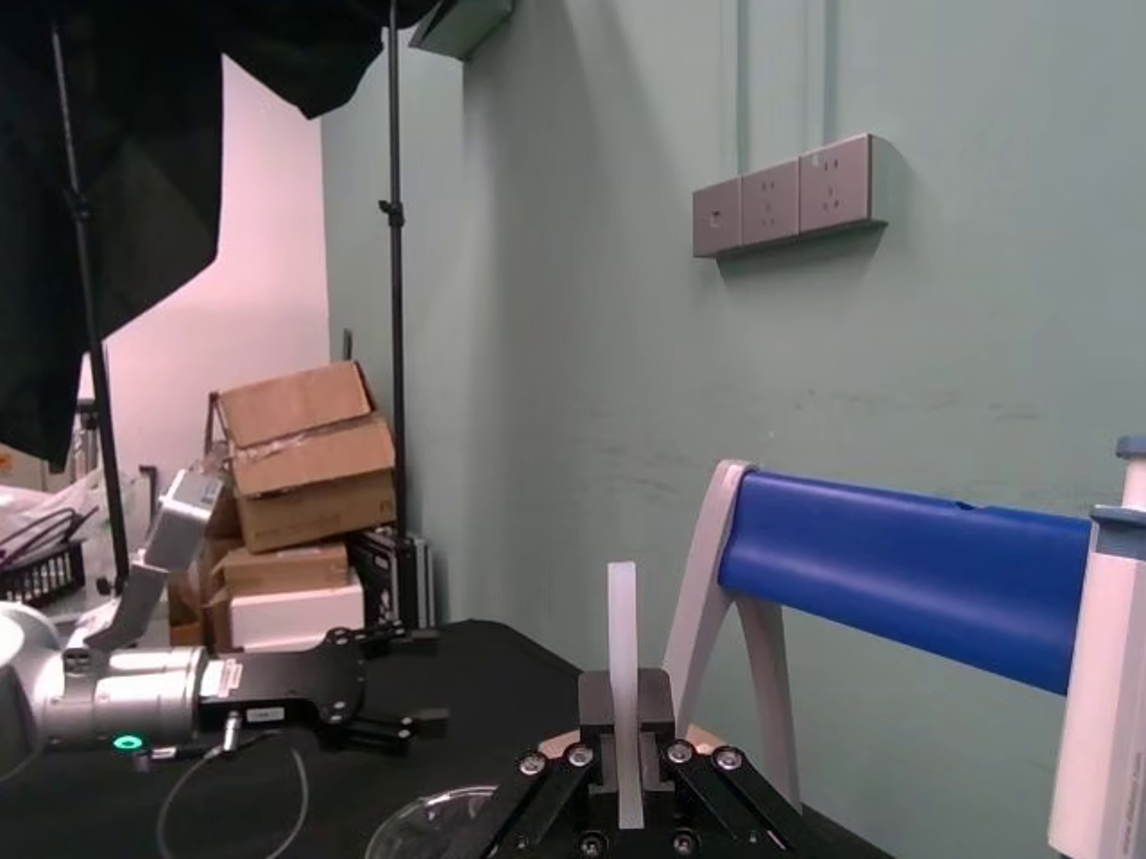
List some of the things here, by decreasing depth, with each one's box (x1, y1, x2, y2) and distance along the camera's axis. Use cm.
- cardboard box: [217, 361, 394, 553], 179.7 cm
- cardboard box: [202, 544, 351, 653], 170.8 cm
- white box: [229, 582, 363, 650], 168.0 cm
- black softbox: [0, 0, 437, 462], 112.9 cm
- grey wall socket: [693, 177, 741, 258], 89.7 cm
- grey wall socket: [741, 159, 800, 249], 82.5 cm
- grey wall socket: [799, 134, 888, 234], 74.3 cm
- blue and white chair: [664, 440, 1146, 859], 27.6 cm

